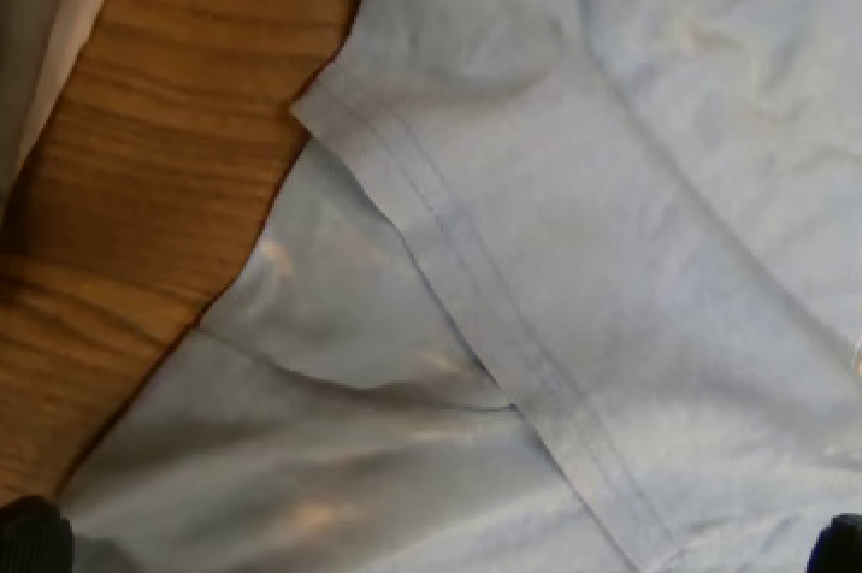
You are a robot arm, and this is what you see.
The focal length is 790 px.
Aligning the TCP with the light blue T-shirt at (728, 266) requires a shift to the right.
